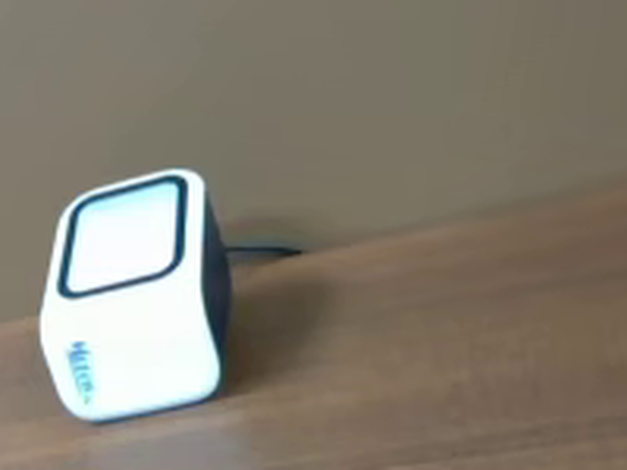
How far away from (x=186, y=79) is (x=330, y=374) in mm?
206

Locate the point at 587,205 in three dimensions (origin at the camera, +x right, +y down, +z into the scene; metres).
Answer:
(0.155, -0.016, 0.593)

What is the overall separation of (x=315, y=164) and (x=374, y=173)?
0.04 m

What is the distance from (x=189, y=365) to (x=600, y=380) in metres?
0.19

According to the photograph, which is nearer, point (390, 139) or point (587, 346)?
point (587, 346)

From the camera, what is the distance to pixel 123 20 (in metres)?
0.59

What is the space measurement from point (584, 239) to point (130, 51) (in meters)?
0.28

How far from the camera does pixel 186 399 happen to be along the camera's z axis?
51.1cm

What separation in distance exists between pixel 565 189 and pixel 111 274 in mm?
273

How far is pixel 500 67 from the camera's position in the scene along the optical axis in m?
0.58

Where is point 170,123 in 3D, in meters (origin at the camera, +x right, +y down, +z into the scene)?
(-0.087, -0.067, 0.614)

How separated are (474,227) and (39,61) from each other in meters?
0.28

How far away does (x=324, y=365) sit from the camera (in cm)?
51.4

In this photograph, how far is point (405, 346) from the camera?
50.8 centimetres

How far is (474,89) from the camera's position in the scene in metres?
0.59

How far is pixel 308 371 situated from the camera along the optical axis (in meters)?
0.51

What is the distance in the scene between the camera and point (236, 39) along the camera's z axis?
0.59m

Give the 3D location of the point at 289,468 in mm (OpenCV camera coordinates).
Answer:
(-11, 102, 443)

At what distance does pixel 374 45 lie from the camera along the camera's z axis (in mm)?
585
